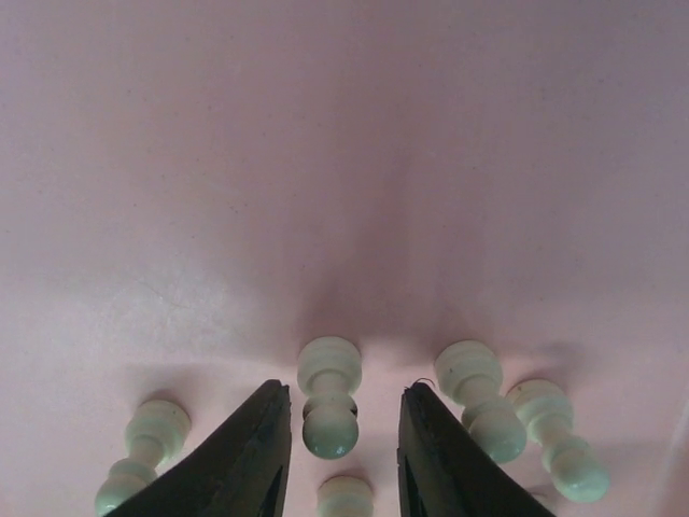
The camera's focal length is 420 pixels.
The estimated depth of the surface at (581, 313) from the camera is 10.2 cm.
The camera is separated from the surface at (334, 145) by 8.6 cm.
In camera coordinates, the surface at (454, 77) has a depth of 8.2 cm.
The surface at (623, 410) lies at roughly 11.3 cm from the camera.
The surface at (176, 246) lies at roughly 9.4 cm from the camera.
